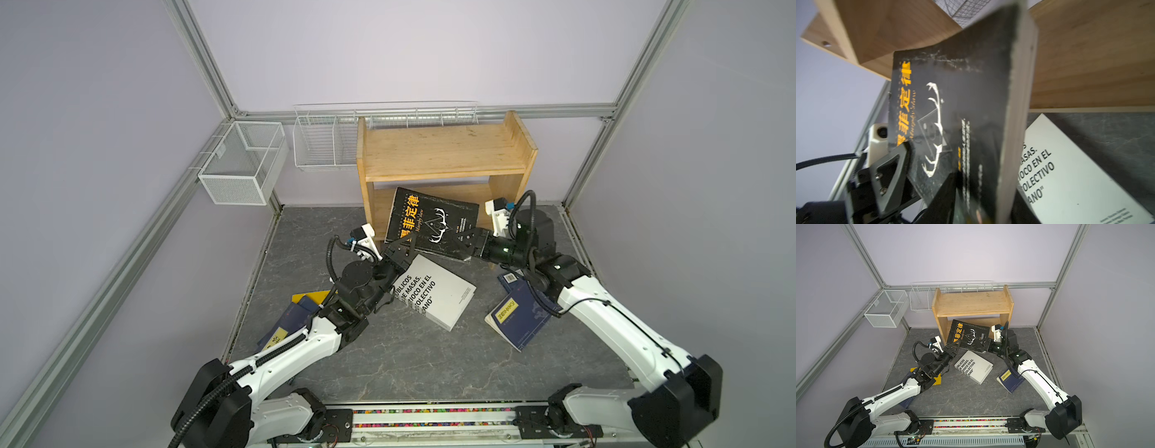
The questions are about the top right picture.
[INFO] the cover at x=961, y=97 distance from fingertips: 59 mm.
